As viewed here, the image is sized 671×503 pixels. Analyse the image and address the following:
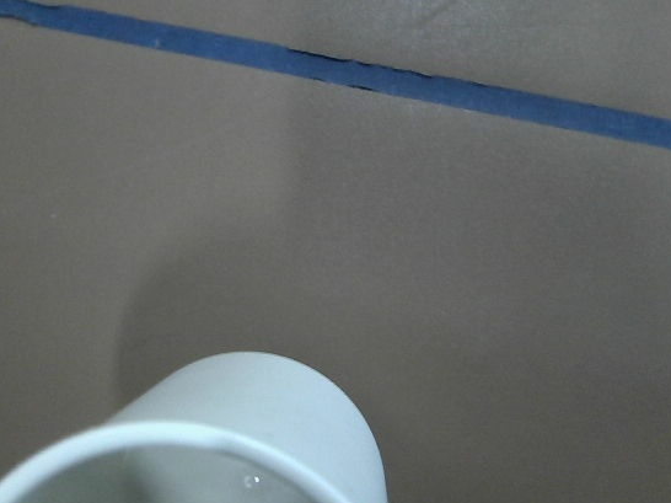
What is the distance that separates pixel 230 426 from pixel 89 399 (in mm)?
91

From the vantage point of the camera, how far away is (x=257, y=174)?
199mm

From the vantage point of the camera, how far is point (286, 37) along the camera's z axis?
0.200 metres

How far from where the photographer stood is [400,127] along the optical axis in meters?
0.198

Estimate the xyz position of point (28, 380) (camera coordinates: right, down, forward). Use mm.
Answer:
(-108, 45, 200)

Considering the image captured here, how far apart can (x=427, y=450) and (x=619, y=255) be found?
0.305ft

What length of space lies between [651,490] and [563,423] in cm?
3.6

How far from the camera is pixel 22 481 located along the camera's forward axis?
130mm

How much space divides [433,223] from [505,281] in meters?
0.031

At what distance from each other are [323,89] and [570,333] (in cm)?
12.0

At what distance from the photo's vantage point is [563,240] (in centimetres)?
19.4

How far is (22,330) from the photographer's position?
0.660ft

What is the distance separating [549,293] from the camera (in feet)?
0.636

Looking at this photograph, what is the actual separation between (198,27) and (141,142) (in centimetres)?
4.6

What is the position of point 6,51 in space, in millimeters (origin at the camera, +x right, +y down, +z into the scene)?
(-120, -73, 205)

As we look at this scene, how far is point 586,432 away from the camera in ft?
0.630

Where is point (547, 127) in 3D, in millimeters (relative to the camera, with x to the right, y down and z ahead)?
(73, -43, 196)

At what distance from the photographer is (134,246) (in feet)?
0.658
